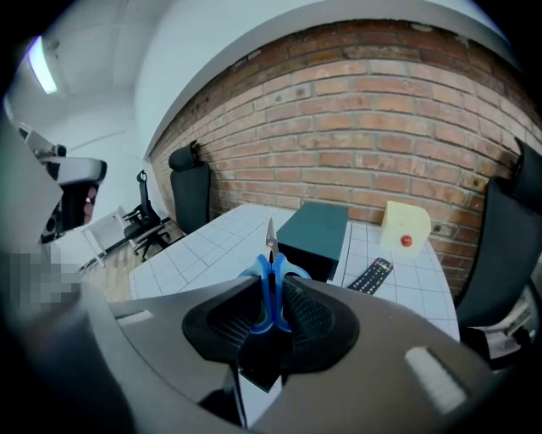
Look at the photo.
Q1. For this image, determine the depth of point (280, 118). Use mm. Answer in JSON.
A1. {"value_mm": 397}

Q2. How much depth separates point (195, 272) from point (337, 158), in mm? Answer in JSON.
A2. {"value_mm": 74}

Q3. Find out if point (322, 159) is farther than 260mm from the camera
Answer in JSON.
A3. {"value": true}

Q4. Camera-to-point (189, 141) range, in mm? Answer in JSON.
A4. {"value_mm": 787}

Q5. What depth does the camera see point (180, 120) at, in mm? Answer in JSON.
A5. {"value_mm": 752}

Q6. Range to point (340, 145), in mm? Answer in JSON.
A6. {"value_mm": 336}

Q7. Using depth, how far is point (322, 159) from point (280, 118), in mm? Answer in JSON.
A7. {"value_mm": 214}

